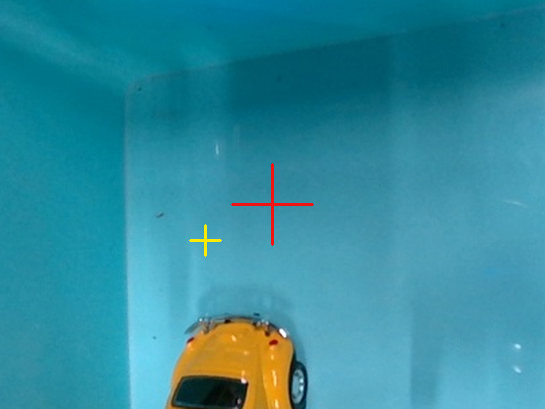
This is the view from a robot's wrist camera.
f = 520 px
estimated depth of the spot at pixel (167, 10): 17 cm
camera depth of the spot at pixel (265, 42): 19 cm
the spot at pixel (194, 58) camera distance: 21 cm
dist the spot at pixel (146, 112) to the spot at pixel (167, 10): 6 cm
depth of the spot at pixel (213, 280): 20 cm
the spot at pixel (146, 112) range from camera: 22 cm
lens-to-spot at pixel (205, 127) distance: 21 cm
